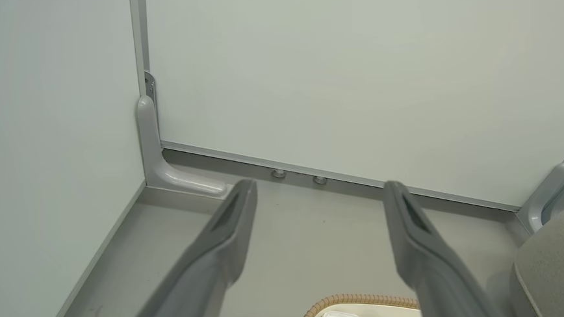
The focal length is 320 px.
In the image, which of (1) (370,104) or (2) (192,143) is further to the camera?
(2) (192,143)

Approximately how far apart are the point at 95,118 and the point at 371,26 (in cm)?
47.4

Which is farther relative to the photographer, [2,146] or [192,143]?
[192,143]

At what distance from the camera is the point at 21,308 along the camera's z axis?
35.3 centimetres

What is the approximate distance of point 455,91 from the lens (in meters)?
0.632

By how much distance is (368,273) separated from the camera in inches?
25.44

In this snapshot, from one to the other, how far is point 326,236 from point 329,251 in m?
0.042

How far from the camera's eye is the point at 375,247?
2.321ft

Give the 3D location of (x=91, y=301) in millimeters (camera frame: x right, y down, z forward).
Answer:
(-313, 235, 530)

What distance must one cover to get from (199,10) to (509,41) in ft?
1.903

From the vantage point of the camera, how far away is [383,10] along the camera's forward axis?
558 mm

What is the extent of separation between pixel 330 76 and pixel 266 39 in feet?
0.465

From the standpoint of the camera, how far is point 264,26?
592 mm

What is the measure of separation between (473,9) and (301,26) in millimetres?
310

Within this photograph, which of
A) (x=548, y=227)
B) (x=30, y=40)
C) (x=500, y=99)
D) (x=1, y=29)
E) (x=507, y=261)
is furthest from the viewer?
(x=507, y=261)

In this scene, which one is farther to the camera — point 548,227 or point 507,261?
point 507,261

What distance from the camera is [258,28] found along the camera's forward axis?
1.955 feet

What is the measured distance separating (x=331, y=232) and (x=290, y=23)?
17.85 inches

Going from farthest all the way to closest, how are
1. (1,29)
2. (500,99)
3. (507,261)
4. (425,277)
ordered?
(507,261), (500,99), (1,29), (425,277)

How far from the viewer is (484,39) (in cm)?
56.9

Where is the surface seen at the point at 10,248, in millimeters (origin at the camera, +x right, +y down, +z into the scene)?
(-272, 90, 327)

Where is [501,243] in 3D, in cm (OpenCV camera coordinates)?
(59.0, 22.6, 77.9)

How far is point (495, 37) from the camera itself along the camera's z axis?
56.4 centimetres
